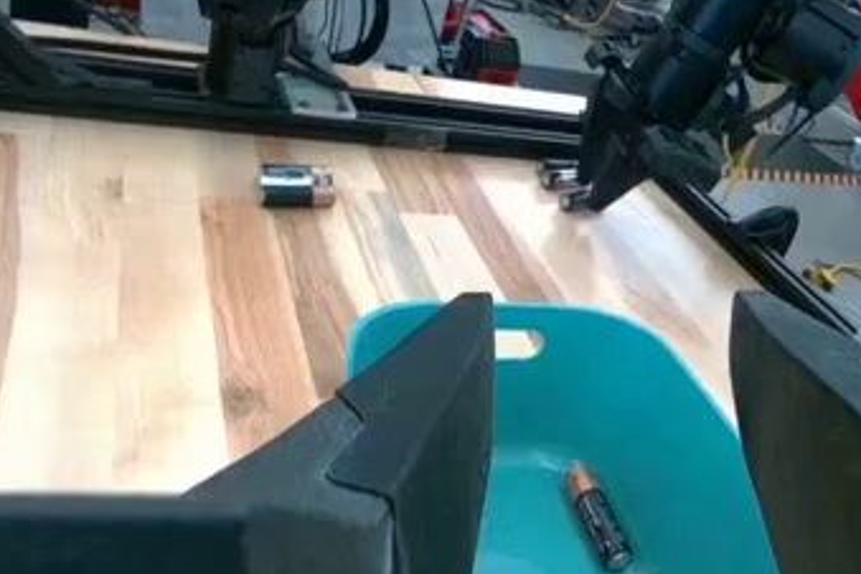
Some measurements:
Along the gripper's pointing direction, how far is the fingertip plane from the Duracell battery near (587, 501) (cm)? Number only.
19.4
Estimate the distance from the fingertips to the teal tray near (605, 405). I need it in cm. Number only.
28.3
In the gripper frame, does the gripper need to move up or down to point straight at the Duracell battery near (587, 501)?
down
